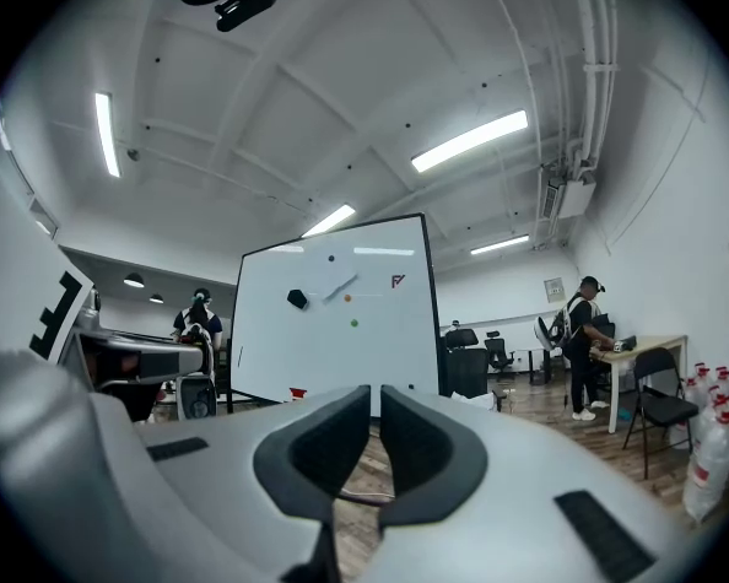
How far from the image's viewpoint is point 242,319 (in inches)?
41.23

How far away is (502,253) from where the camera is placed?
428.0 centimetres

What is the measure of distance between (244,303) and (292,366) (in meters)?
0.546

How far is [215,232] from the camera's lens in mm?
3507

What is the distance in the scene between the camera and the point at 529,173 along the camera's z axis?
6.950ft

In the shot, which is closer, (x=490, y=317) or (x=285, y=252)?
(x=285, y=252)

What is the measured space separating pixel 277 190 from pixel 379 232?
328.1cm

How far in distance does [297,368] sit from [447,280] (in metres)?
4.930

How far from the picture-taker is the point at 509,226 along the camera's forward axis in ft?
11.436

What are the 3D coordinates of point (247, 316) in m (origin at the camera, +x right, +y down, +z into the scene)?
(-0.723, 0.149, 1.040)

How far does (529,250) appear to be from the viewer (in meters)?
4.019

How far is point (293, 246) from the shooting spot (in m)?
1.049

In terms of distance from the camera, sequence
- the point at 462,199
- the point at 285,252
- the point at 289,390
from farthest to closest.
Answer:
the point at 462,199 → the point at 285,252 → the point at 289,390

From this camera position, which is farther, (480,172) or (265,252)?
(480,172)

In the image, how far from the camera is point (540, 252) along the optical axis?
12.653ft

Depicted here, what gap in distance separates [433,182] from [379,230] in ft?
8.951

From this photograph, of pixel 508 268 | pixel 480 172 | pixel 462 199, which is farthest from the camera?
pixel 508 268

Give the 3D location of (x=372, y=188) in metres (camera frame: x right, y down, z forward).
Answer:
(0.135, -1.891, 3.152)

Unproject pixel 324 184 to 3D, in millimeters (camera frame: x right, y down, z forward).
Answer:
(-731, -1930, 3071)

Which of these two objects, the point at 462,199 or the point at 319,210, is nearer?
the point at 462,199

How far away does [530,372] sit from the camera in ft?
10.735

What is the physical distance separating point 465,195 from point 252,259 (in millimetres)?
3508

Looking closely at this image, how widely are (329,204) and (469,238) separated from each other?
3.409 meters
